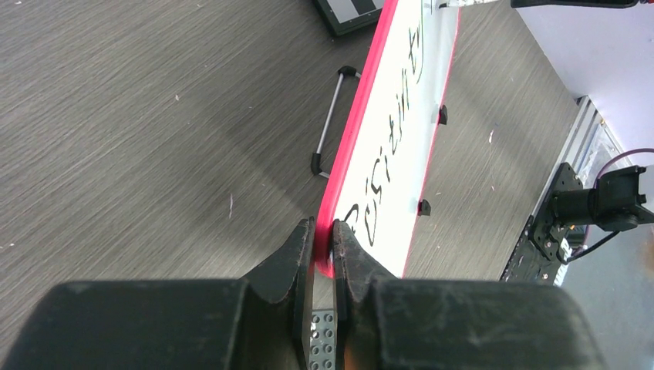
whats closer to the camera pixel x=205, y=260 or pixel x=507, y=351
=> It's pixel x=507, y=351.
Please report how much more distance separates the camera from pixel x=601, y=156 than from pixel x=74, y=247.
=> About 44.5 centimetres.
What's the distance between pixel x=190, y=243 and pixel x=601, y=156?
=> I get 85.1 centimetres.
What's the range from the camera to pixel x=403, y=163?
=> Close to 27.9 centimetres.
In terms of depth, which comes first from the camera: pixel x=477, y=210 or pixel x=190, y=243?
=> Pixel x=190, y=243 is closest.
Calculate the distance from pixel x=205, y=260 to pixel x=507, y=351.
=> That's roughly 33.4 centimetres.
